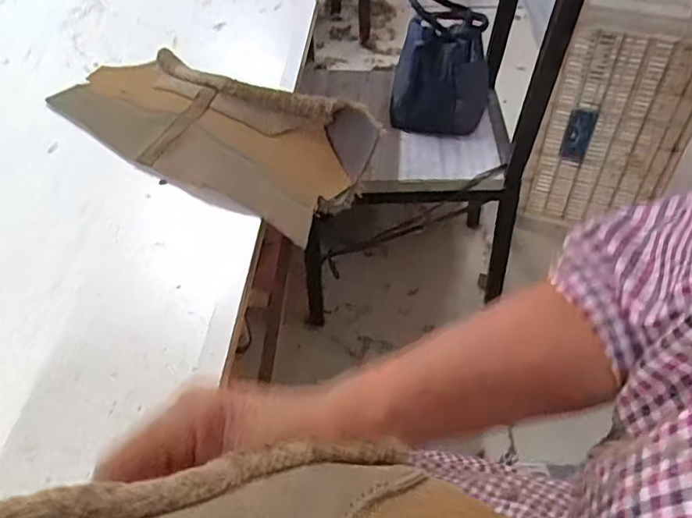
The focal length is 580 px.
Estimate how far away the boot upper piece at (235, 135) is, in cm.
57.0
